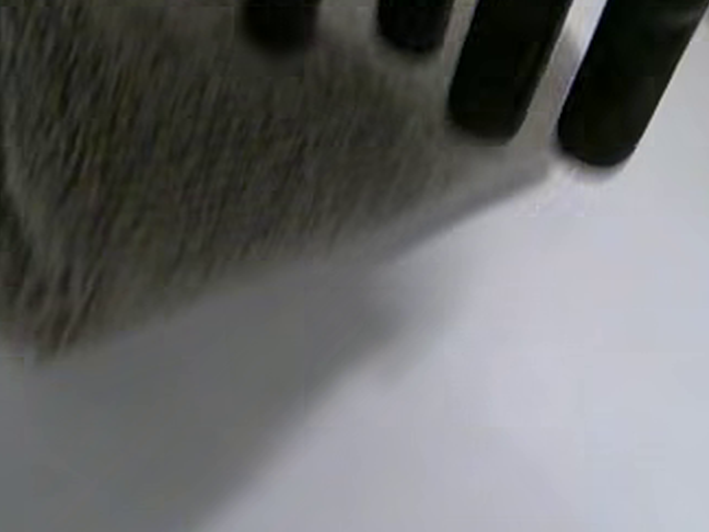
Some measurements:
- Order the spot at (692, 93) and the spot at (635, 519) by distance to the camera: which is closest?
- the spot at (635, 519)
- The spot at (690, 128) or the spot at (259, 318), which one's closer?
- the spot at (259, 318)
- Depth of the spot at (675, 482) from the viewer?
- 24.1 cm
